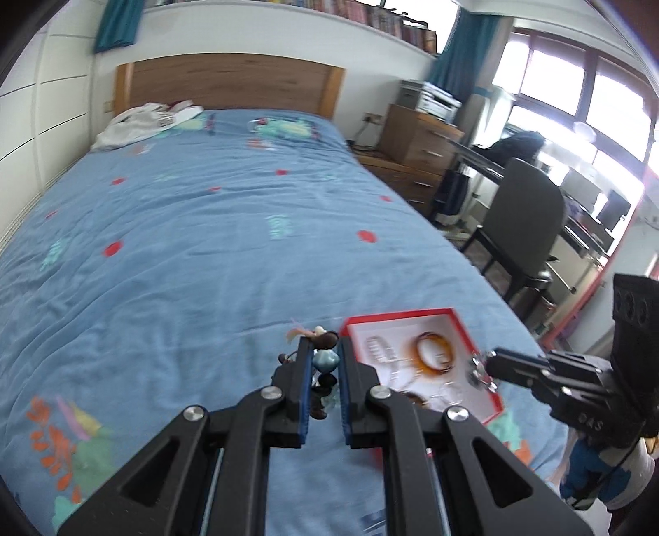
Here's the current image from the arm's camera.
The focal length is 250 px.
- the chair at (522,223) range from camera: 85 centimeters
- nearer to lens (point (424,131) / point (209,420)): point (209,420)
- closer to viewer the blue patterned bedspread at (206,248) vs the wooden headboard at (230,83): the blue patterned bedspread
